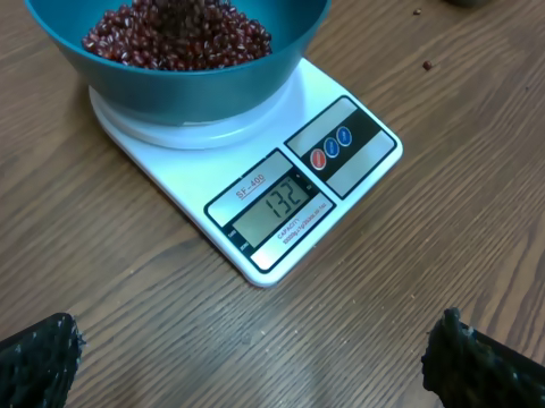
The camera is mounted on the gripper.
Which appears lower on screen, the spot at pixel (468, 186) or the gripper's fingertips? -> The gripper's fingertips are lower in the image.
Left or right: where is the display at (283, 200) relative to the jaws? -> For alignment with the display at (283, 200), the direction of travel is right.
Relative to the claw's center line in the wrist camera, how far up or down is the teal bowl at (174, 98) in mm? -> To line the gripper up with the teal bowl at (174, 98) in its own frame, it must move 39 millimetres up.
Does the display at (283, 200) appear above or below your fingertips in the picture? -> The display at (283, 200) appears above the fingertips in the picture.
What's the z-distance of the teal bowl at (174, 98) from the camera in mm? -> Seen from the camera, the teal bowl at (174, 98) lies at a depth of 183 millimetres.
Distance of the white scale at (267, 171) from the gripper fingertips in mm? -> The separation between the fingertips and the white scale at (267, 171) measures 155 millimetres.
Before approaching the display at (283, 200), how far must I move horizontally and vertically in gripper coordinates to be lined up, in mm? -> To center the display at (283, 200) on the tool axis, the gripper moves 15 millimetres to the right and 28 millimetres down.
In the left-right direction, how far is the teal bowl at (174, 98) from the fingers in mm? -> The TCP must translate sideways to align with the teal bowl at (174, 98), by 42 millimetres to the left.
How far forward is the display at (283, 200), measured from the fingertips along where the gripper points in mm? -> The axial distance from the jaws to the display at (283, 200) is 142 millimetres.
